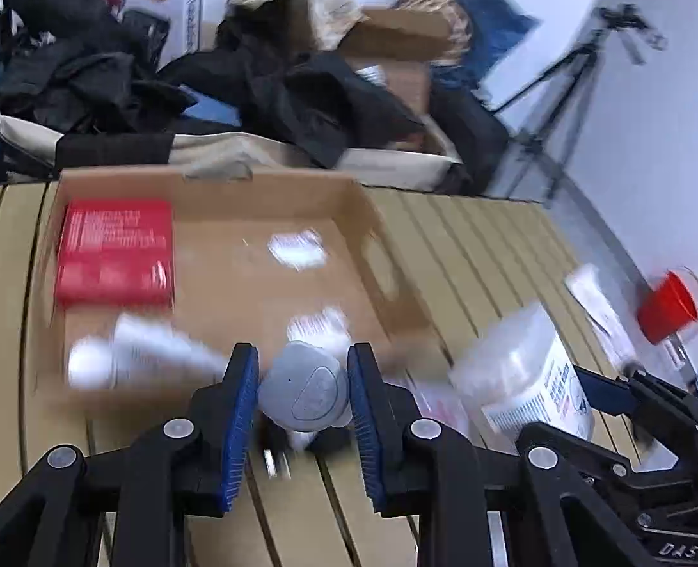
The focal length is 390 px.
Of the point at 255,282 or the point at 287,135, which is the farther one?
the point at 287,135

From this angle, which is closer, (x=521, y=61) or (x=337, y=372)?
(x=337, y=372)

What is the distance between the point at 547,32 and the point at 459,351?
1.213m

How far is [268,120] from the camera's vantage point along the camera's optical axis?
0.471 meters

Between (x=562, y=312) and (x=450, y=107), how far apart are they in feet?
1.390

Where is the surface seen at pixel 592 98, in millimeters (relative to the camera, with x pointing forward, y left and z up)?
(1923, -1567, 1093)

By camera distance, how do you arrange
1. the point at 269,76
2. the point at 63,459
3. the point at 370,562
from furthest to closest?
the point at 269,76
the point at 370,562
the point at 63,459

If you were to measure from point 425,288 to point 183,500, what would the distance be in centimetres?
41.9

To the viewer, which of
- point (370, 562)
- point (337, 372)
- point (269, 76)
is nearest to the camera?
point (337, 372)

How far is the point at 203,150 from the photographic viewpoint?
45.7cm

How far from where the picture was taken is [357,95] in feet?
1.487

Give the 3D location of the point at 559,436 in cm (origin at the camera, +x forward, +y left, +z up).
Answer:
(14.0, -9.0, -6.5)

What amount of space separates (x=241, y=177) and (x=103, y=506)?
34.8 cm

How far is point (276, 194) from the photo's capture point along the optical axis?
0.399 meters

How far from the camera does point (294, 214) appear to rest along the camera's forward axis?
432 mm

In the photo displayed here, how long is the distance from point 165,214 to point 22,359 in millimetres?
186

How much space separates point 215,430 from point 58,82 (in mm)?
554

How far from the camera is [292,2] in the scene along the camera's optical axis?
1.826 feet

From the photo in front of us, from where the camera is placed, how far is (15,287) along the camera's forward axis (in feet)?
0.855

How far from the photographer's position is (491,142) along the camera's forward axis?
634mm

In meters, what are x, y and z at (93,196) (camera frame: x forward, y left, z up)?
(0.302, 0.234, 0.078)

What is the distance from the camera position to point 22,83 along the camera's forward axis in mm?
327

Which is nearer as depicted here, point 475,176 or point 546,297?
point 546,297
